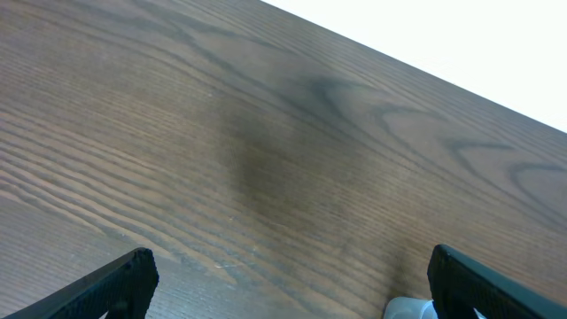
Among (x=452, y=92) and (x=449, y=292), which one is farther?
(x=452, y=92)

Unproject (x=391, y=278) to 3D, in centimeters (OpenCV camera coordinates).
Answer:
(11.5, 12.9, 31.2)

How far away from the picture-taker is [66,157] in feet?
0.954

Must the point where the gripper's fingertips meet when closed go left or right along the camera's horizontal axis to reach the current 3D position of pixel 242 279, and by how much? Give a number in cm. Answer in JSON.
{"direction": "left", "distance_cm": 4.2}

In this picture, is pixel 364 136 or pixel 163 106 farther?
pixel 364 136

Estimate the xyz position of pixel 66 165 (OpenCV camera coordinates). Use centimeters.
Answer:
(-22.3, 0.5, 28.8)

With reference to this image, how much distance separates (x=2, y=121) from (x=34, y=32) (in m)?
0.115

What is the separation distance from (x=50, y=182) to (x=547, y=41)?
0.554 meters

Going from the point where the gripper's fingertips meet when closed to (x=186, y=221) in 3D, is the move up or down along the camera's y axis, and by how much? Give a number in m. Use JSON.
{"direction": "down", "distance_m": 0.029}

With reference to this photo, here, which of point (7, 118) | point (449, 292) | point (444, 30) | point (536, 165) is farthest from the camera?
point (536, 165)

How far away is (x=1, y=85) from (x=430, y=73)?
0.528 metres

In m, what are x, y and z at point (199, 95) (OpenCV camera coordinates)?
(-0.102, -0.077, 0.341)

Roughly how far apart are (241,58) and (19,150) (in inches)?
10.07

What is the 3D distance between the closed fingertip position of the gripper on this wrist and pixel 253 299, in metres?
0.214

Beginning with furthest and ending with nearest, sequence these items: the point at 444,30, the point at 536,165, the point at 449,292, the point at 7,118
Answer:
the point at 536,165, the point at 444,30, the point at 7,118, the point at 449,292

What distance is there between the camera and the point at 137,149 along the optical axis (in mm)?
307

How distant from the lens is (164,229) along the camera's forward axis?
0.938ft

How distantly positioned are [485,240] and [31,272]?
0.479 meters

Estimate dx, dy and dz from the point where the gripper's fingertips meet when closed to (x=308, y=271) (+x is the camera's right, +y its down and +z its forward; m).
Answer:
(0.025, 0.082, 0.203)

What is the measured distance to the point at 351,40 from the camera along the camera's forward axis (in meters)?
0.412

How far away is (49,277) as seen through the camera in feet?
0.838

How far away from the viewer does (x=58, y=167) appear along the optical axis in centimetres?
28.7

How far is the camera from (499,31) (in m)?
0.331

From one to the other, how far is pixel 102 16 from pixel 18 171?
20.5cm

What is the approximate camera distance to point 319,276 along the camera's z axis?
299 mm

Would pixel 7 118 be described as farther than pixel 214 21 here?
No

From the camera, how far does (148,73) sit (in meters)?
0.338
